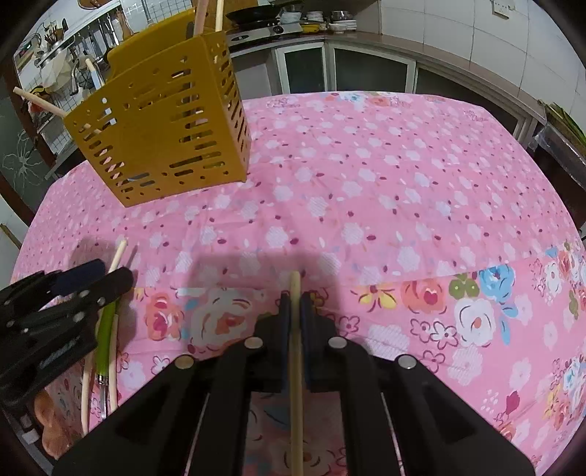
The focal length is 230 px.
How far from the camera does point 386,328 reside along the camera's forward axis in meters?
0.112

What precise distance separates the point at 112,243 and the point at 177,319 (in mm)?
124

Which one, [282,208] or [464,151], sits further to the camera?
[464,151]

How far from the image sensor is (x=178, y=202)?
187 mm

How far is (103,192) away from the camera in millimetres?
226

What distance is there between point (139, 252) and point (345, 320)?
171 mm

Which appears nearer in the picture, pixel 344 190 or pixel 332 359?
pixel 332 359

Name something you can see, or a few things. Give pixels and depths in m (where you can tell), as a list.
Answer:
- single chopstick [295, 330]
- yellow utensil holder [165, 121]: 0.133 m

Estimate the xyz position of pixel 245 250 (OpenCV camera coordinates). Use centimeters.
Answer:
(-3.3, 0.6, 15.0)

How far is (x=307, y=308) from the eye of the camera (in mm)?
98

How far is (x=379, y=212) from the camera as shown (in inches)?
6.06

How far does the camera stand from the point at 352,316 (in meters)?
0.119

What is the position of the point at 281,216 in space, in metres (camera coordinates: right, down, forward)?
(-0.009, -0.017, 0.162)

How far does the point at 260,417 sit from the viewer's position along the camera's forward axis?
93 millimetres

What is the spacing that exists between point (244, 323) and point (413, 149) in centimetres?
21.7

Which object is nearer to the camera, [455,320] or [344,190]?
[455,320]

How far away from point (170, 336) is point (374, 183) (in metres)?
0.188

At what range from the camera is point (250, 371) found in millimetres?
63
